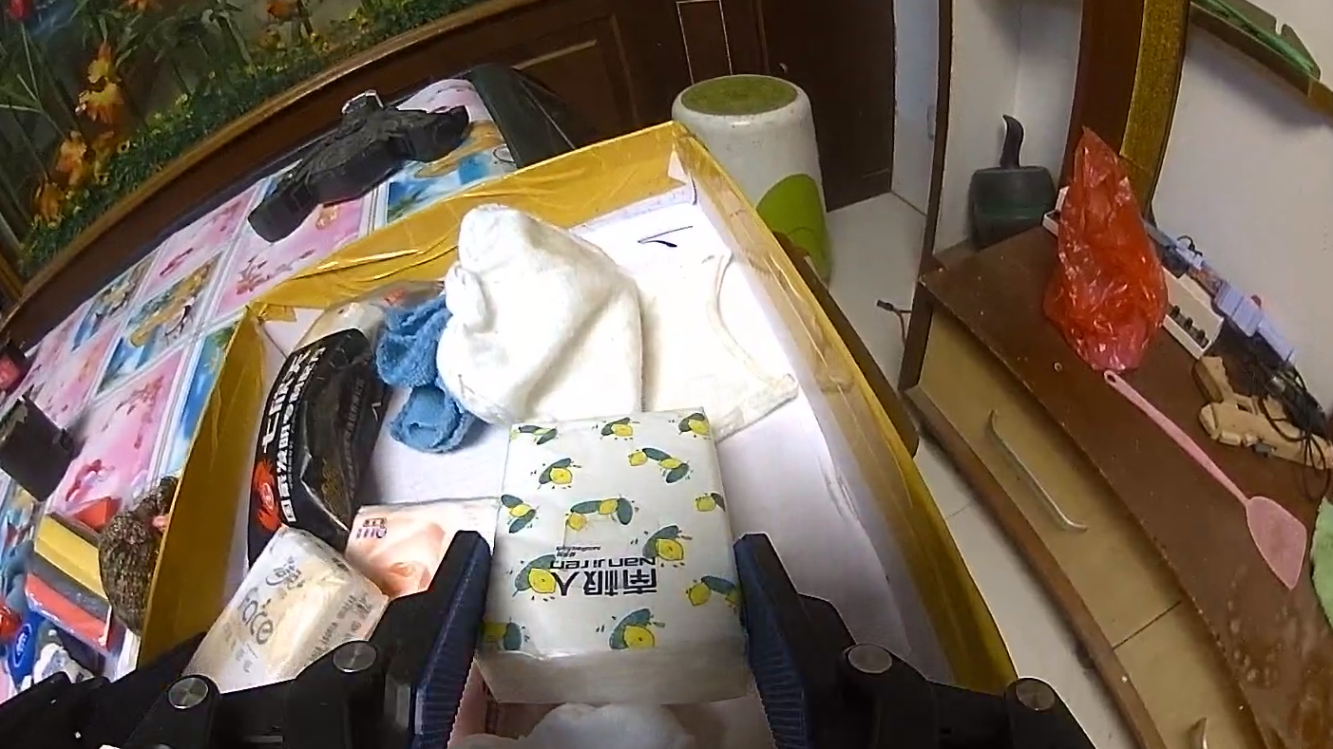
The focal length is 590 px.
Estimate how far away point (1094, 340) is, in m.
0.57
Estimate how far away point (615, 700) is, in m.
0.11
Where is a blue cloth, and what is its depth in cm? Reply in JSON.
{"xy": [433, 423], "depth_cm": 19.2}
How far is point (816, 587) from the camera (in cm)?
13.7
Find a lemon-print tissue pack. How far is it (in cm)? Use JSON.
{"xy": [613, 586], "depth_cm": 11.0}
